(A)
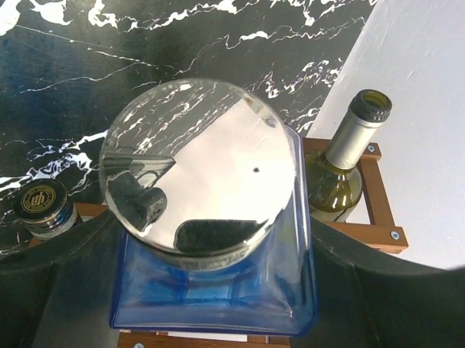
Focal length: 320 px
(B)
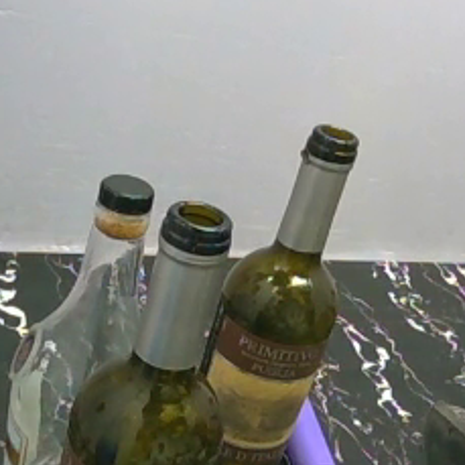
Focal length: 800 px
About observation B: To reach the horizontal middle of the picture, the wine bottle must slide right.
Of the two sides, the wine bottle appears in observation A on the right.
